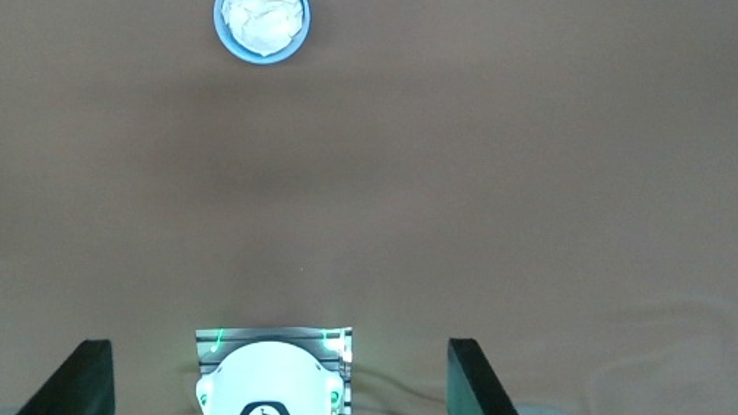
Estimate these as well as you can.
Viewed through the wrist-mounted camera, the paper-stuffed blue cup located at column 262, row 6 is displaced vertically from the gripper's boresight by 146 millimetres up.
In the gripper's forward direction, the gap from the tips to the paper-stuffed blue cup located at column 262, row 6 measures 343 millimetres.
The paper-stuffed blue cup located at column 262, row 6 lies to the gripper's left.
